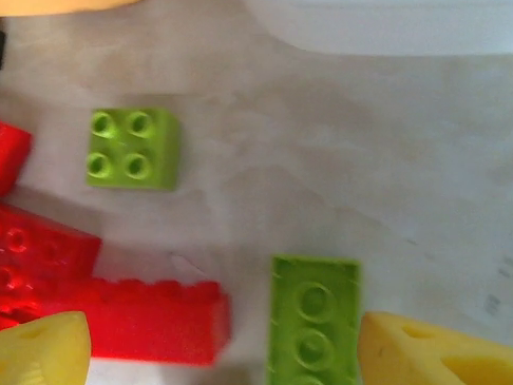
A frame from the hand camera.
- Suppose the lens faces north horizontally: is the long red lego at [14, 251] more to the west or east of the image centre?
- West.
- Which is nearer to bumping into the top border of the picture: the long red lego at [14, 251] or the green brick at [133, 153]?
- The green brick.
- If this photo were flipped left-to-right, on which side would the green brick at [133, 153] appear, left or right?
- Right.
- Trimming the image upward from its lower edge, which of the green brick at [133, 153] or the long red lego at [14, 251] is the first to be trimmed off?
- The long red lego.
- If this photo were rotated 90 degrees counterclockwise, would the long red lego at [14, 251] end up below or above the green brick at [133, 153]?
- Below.
